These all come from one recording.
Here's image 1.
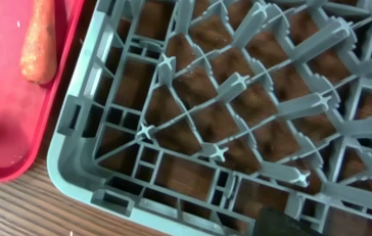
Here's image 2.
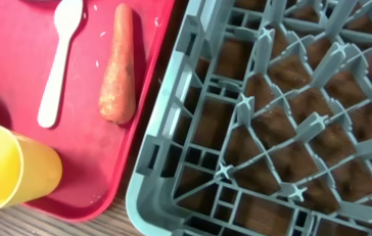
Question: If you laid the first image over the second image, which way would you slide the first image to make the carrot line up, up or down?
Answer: down

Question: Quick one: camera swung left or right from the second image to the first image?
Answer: right

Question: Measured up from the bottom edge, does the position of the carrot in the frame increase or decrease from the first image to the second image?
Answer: decrease

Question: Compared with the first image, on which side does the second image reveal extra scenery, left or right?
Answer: left

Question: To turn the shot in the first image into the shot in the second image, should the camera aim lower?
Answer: no

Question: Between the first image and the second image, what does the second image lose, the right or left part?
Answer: right

